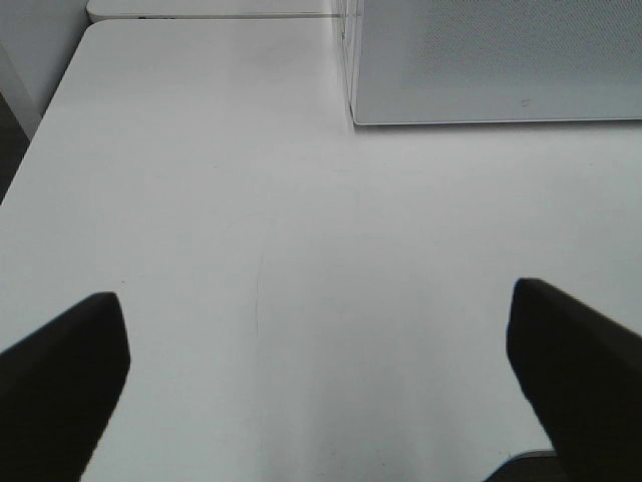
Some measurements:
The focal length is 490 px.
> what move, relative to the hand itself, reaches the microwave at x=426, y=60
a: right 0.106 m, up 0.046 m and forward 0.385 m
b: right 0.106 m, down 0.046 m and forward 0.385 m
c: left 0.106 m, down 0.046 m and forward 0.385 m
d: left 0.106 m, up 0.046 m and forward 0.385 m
a
